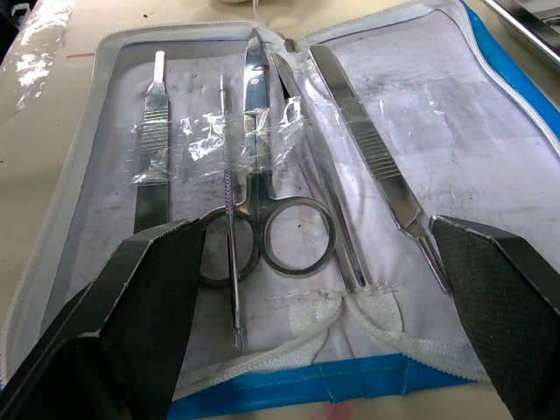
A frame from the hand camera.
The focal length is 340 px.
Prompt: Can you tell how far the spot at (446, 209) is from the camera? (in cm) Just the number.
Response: 10.5

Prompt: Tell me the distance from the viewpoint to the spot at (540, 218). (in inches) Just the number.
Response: 3.9

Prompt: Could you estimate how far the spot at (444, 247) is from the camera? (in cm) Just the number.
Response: 9.3

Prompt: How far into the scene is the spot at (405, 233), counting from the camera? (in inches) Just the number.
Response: 4.0

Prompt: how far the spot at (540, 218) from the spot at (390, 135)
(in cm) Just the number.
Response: 5.4

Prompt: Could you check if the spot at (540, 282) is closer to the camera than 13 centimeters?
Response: Yes

